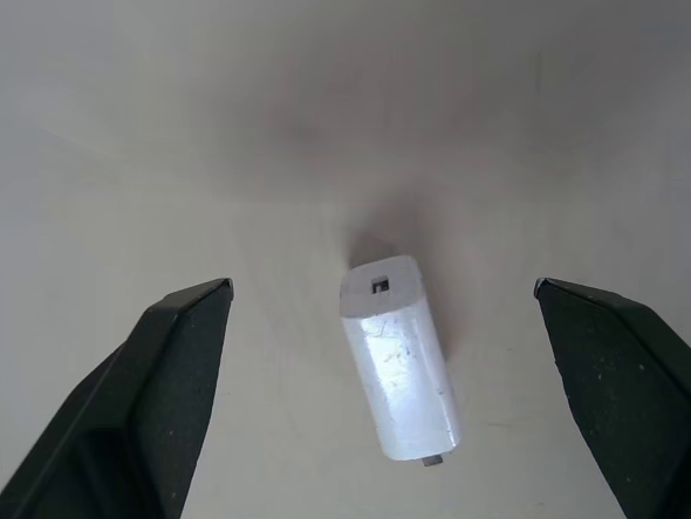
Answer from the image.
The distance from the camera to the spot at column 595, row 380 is 8.1cm.
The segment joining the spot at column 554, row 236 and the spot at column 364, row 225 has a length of 5.7cm.
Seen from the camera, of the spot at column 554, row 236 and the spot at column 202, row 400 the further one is the spot at column 554, row 236.
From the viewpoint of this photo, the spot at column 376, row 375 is 12.7cm away.
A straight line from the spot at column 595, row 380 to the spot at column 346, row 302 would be 6.7cm long.
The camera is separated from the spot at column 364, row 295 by 13.1cm.
